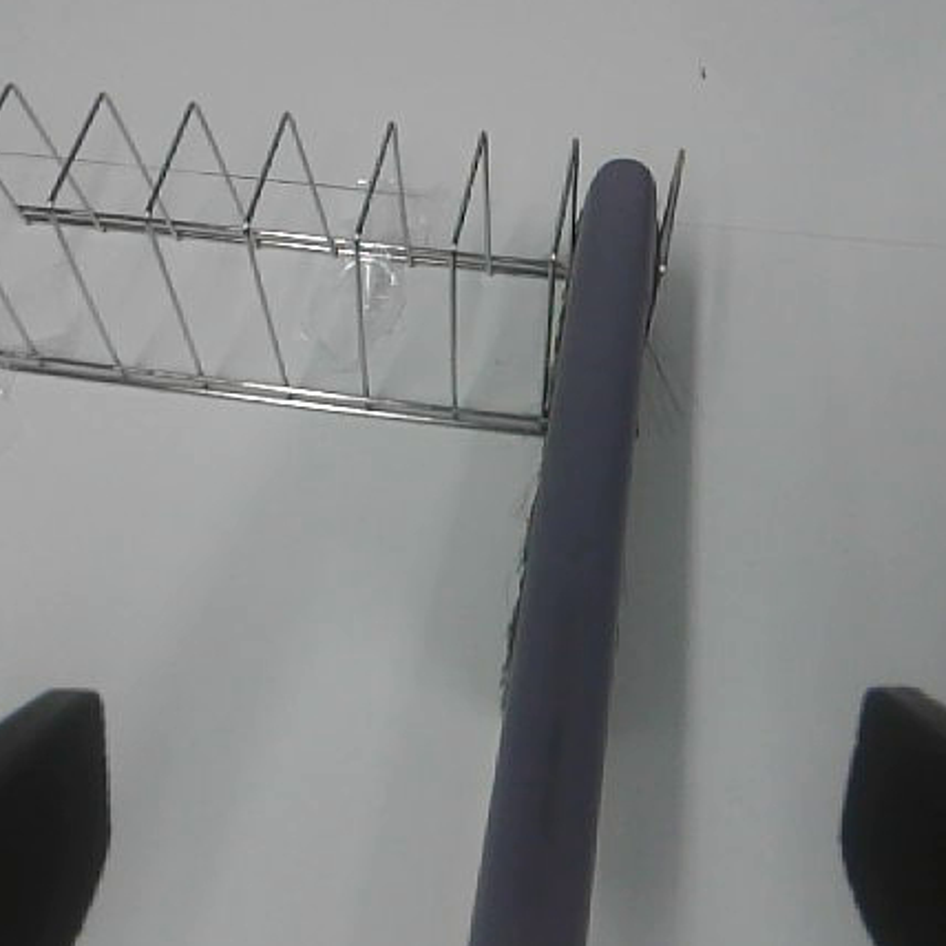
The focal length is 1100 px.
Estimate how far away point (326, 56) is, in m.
0.569
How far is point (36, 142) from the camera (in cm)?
54.1
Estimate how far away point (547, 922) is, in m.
0.279
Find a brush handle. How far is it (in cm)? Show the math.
Position in the image: (566, 604)
Edge pixels: (518, 600), (617, 611)
Apparent span = √((617 - 518)² + (611 - 600)²) = 100 px
Actual span ≈ 3.0 cm
Distance from the camera = focal length × actual span / apparent span = 1100 × 3.0 / 100 = 33.0 cm
